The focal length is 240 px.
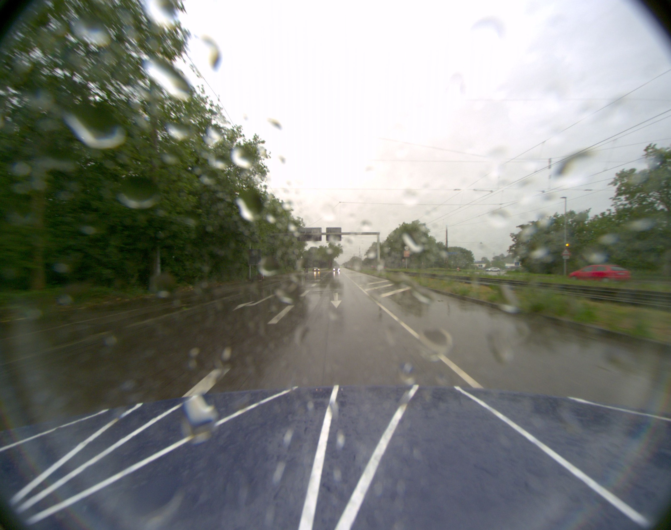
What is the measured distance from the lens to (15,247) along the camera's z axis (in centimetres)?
691

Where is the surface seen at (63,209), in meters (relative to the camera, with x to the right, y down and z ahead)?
(-11.00, -2.33, 9.49)

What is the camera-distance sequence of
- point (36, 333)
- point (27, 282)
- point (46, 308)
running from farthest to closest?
1. point (27, 282)
2. point (46, 308)
3. point (36, 333)

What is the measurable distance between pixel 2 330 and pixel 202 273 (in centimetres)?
1043

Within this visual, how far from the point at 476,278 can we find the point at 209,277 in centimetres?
2390

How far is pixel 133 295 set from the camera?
1083 centimetres

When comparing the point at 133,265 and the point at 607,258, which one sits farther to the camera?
the point at 607,258

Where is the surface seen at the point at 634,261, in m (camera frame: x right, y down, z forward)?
(39.04, -0.77, 30.86)

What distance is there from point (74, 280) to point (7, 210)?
3.09 meters

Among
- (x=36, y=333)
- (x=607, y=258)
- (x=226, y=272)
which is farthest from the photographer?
(x=607, y=258)

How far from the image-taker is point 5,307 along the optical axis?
21.9 feet

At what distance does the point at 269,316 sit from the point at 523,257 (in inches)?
2190

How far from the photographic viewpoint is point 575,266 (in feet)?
120

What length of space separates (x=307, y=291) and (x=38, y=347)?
11.3 metres

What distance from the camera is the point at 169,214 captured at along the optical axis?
11.6 m

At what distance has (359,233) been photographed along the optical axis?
3386 cm

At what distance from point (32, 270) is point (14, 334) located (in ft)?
7.94

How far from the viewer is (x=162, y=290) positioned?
12.6 metres

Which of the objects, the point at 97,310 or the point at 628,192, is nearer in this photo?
the point at 97,310

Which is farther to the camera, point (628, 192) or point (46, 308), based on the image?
point (628, 192)

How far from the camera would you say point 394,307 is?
368 inches

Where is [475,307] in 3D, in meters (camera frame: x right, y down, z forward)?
(5.12, 1.47, 8.70)

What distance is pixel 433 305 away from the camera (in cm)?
951
